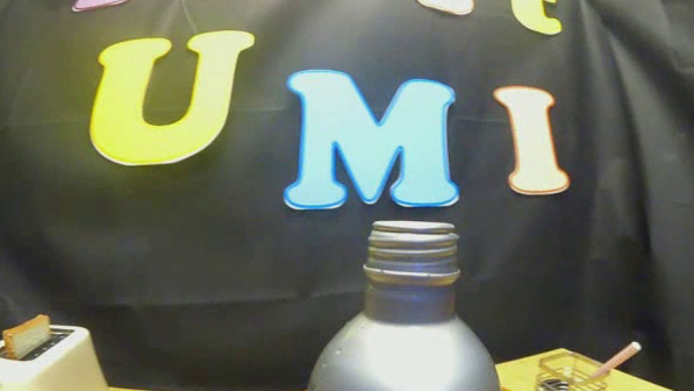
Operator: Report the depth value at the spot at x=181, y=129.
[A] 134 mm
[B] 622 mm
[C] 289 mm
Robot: B
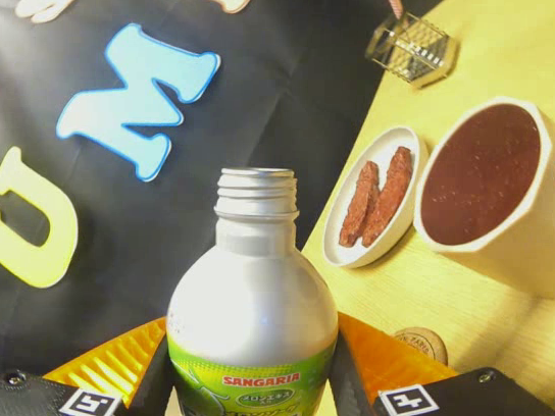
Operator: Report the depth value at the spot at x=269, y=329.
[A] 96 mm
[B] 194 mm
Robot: A
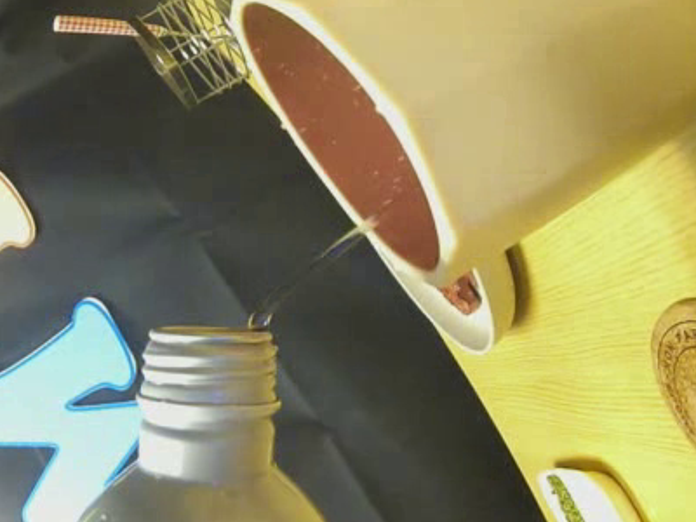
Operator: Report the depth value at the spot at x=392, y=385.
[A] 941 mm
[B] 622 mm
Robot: B
